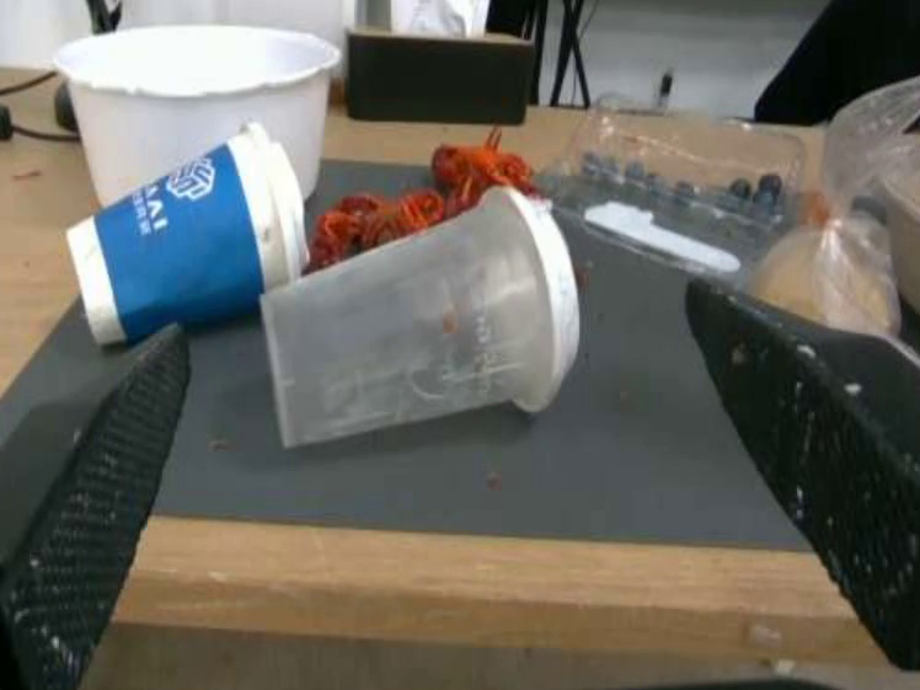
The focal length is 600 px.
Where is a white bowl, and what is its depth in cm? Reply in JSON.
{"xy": [160, 94], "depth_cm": 40.5}
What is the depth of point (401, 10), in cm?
75.1
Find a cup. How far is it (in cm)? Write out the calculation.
Location: (455, 317)
Endpoints: (266, 335), (575, 291)
Apparent span = √((575 - 266)² + (335 - 291)²) = 312 px
Physical span ≈ 14.6 cm
Depth = focal length · physical span / apparent span = 600 · 14.6 / 312 = 28.1 cm
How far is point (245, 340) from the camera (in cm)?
36.5
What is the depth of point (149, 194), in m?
0.341
